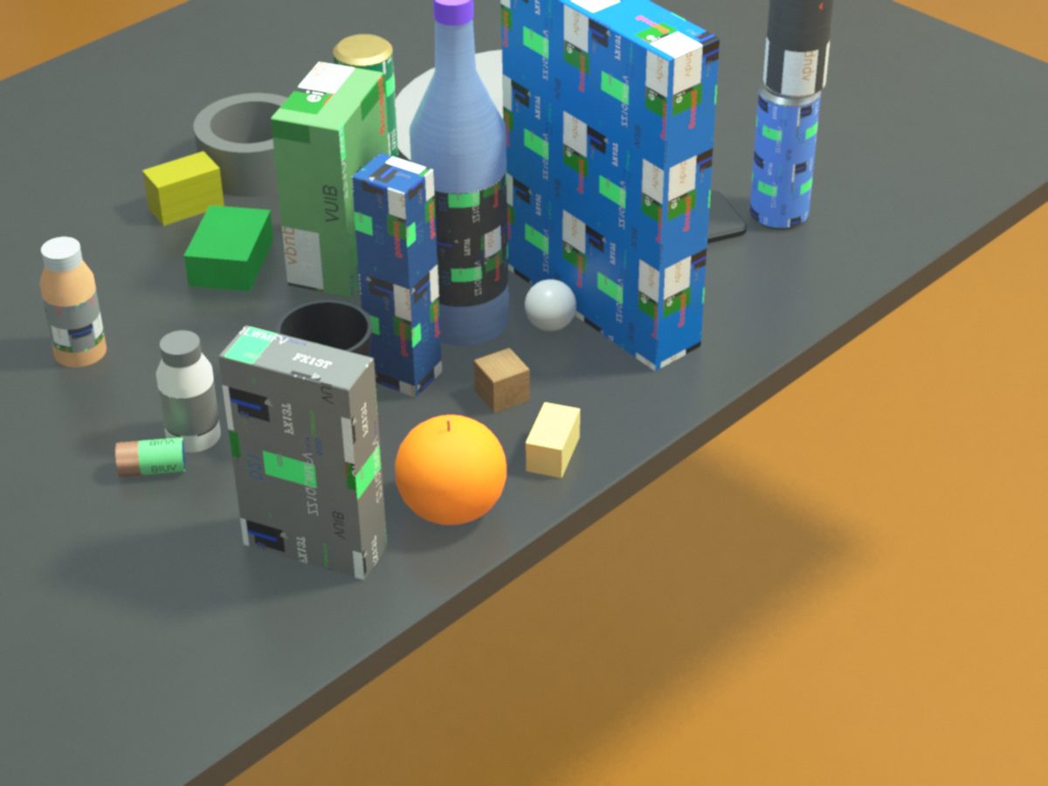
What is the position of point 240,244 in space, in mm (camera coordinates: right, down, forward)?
(-244, -128, 1680)

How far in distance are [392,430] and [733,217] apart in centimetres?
40.7

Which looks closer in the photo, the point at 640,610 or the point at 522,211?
the point at 522,211

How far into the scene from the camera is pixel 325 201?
1.617 meters

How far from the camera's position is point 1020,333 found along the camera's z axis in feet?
8.991

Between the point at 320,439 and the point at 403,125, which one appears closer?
the point at 320,439

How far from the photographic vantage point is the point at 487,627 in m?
2.302

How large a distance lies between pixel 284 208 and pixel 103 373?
0.667 feet

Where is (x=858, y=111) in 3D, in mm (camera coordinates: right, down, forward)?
(328, -276, 1908)

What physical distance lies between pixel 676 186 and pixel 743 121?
431 millimetres

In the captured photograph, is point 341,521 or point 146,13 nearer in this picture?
point 341,521

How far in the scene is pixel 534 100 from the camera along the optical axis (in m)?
1.565

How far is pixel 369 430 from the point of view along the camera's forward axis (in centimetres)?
134.5

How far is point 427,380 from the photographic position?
5.161 feet

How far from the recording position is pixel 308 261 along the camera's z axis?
1663mm

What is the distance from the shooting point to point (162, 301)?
5.482 feet

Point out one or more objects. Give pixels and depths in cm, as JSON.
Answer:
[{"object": "battery", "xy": [150, 457], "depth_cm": 147.9}, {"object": "box", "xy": [305, 450], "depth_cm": 134.5}]

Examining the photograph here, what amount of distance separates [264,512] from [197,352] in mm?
149
